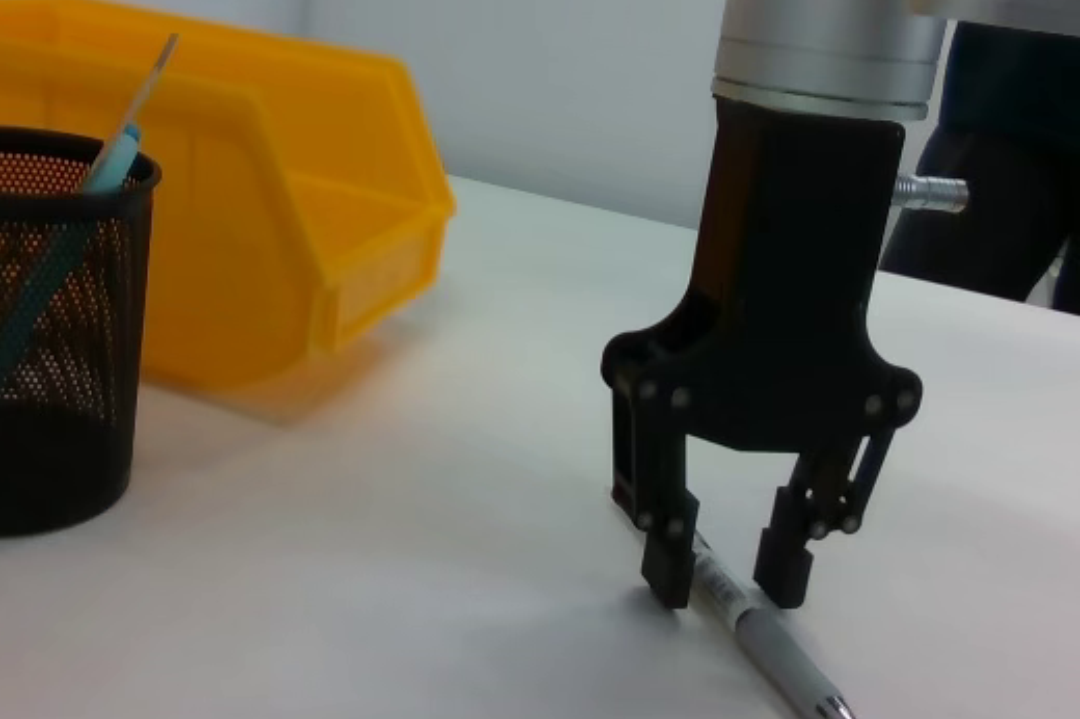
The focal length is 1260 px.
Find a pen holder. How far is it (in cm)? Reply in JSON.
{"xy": [7, 275], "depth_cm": 34.7}
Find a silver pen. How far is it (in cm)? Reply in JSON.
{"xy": [759, 630], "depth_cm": 36.1}
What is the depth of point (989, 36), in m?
1.578
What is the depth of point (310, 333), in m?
0.457
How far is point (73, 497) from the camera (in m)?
0.379
